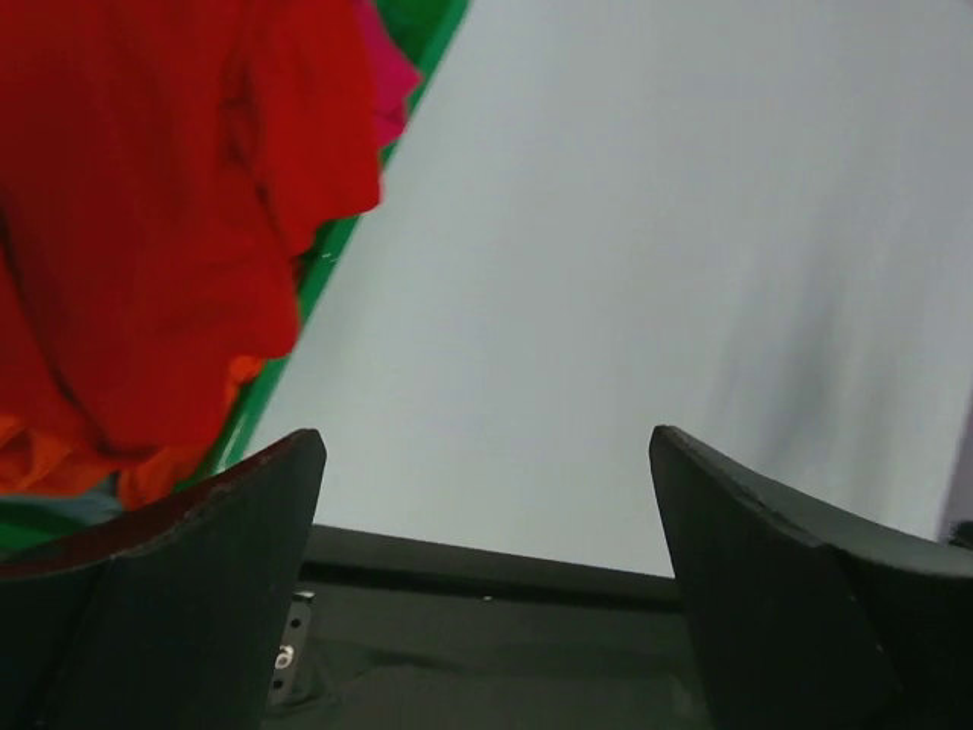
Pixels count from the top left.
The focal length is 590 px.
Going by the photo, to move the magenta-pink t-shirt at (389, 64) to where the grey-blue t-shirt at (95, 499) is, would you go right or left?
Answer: left
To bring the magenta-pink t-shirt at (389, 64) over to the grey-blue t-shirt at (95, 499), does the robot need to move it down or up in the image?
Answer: down
